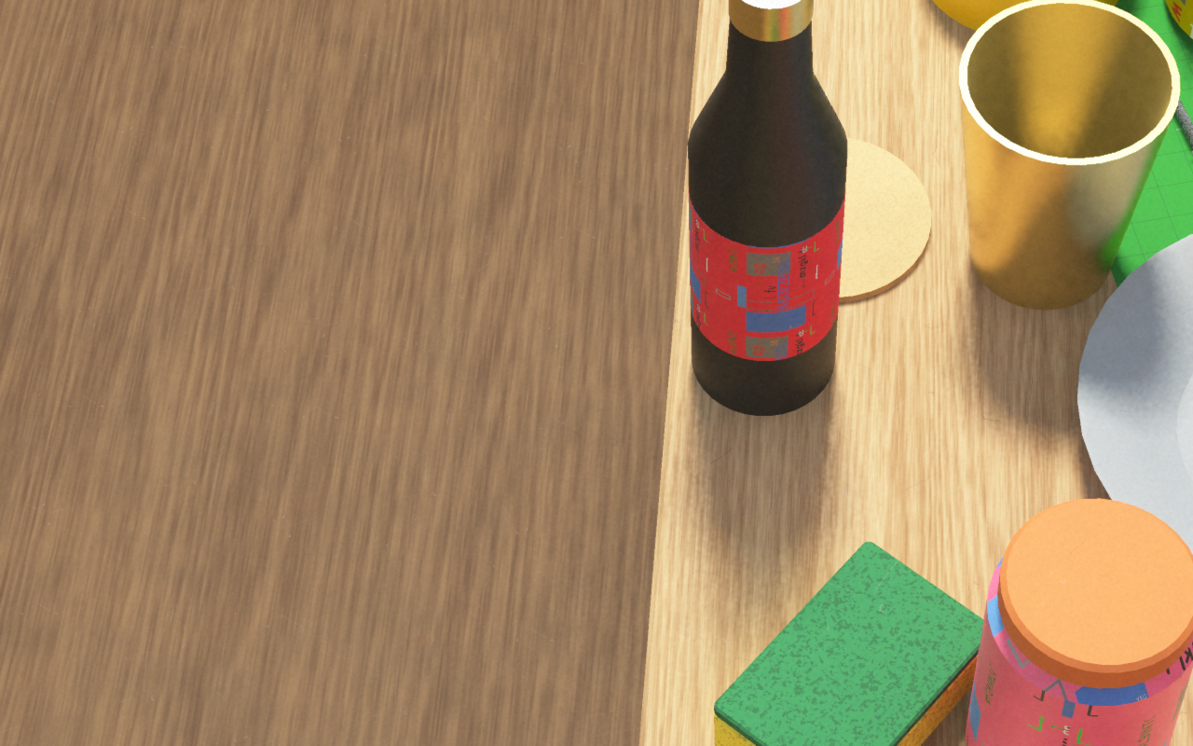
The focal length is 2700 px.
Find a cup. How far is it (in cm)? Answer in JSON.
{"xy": [1062, 109], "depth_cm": 112.3}
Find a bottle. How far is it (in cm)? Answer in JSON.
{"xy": [766, 217], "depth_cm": 100.0}
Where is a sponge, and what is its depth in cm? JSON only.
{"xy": [857, 664], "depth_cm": 100.6}
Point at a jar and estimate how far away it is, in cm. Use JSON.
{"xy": [1085, 631], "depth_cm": 90.5}
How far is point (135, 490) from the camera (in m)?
2.185
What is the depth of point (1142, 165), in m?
1.053
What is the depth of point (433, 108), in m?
2.400
